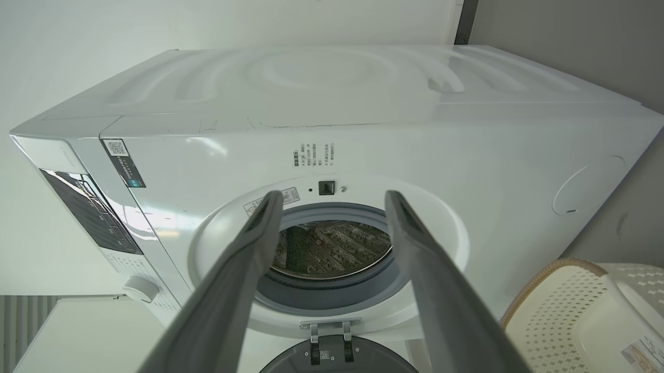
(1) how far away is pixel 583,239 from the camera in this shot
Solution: 45.3cm
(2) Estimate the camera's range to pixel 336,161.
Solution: 30.1cm
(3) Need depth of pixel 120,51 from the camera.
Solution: 69.6cm
